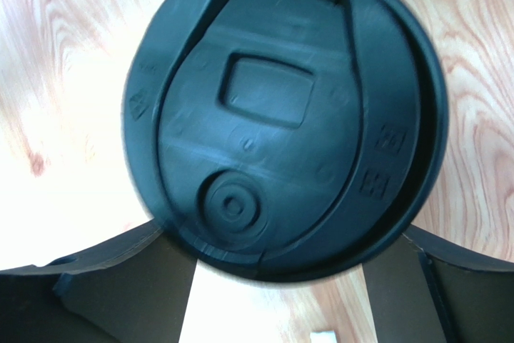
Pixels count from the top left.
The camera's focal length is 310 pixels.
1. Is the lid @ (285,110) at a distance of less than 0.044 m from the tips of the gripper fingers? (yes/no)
no
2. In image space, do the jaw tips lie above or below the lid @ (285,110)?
below
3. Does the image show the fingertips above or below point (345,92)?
below
